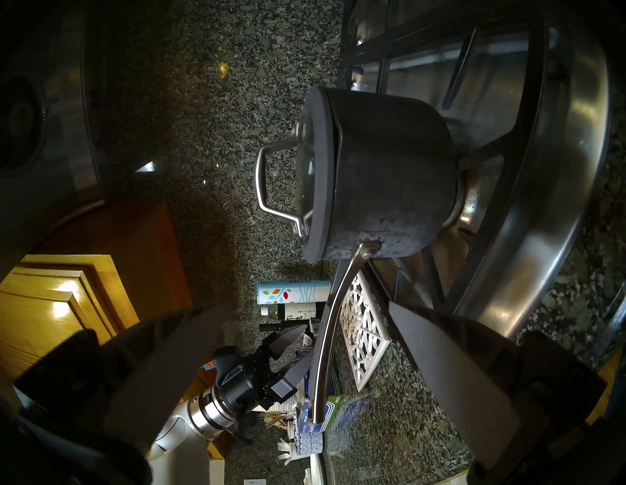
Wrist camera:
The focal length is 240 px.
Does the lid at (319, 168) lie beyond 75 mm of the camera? yep
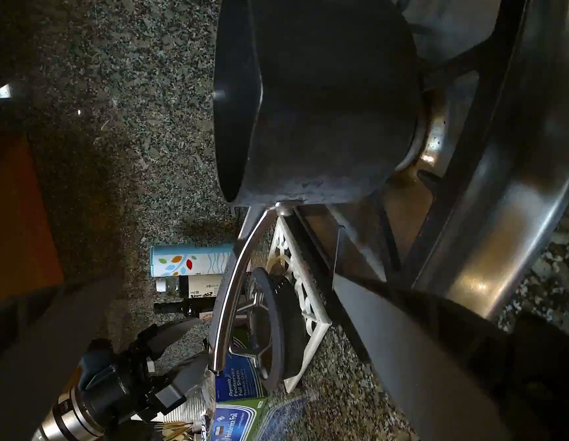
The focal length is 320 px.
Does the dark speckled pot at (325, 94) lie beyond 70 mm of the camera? yep
